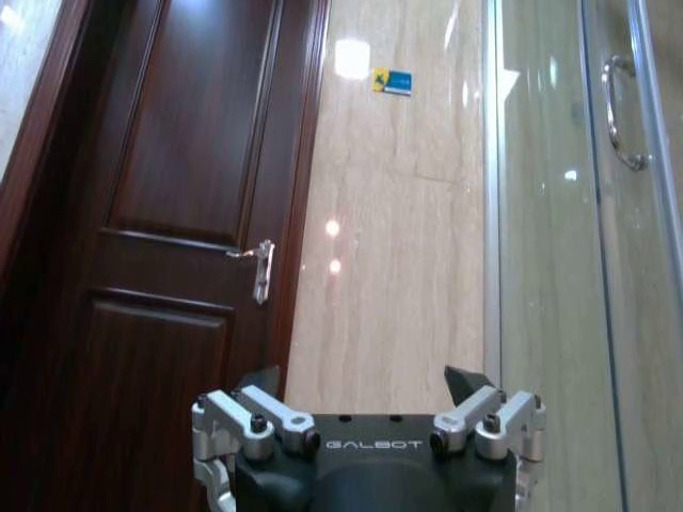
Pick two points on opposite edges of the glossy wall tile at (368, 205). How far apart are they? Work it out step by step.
Physical size: about 51.1 cm
Endpoints: (307, 205), (481, 207)
Size in the image = sqrt((481 - 307)^2 + (207 - 205)^2) = 174 px
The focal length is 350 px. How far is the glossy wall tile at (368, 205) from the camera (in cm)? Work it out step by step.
Distance from the camera = focal length * physical size / size in the image = 350 * 51.1 / 174 = 102.8 cm
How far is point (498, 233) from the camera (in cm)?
96.5
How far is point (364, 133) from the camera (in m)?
1.06
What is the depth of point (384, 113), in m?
1.08
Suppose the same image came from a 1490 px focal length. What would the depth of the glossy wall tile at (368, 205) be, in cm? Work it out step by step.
Distance from the camera = focal length * physical size / size in the image = 1490 * 51.1 / 174 = 437.6 cm
